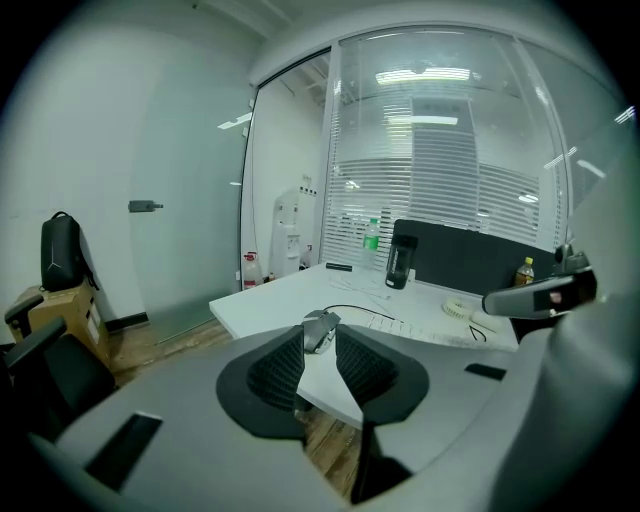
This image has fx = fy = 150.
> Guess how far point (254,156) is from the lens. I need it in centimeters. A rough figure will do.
about 145 cm
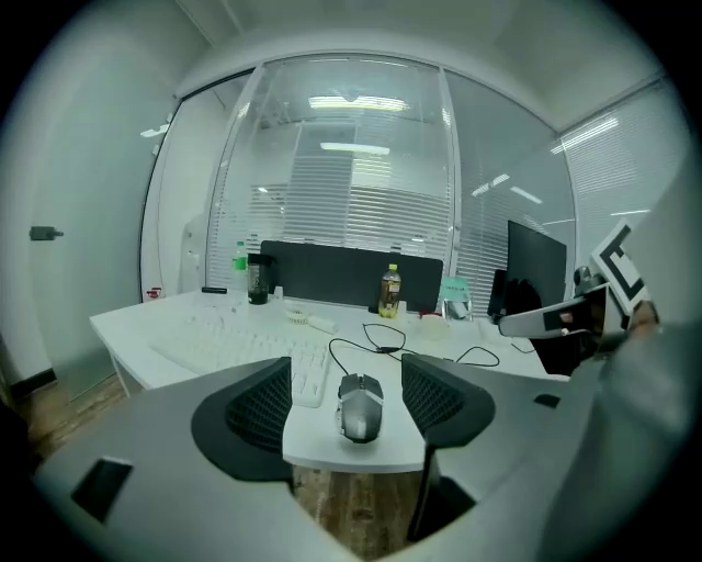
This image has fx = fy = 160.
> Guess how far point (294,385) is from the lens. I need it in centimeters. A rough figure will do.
about 20 cm
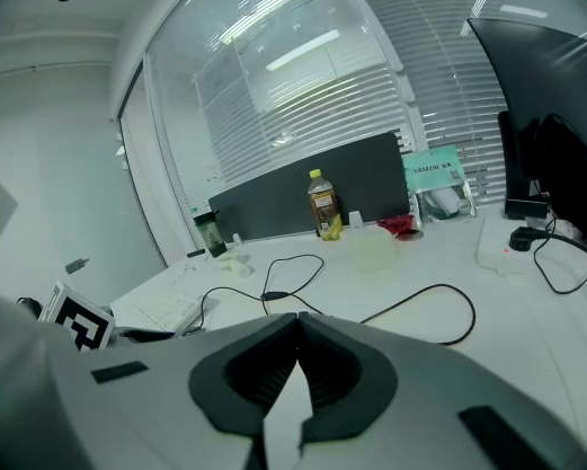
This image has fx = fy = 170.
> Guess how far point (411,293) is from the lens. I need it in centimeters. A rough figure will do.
about 21 cm
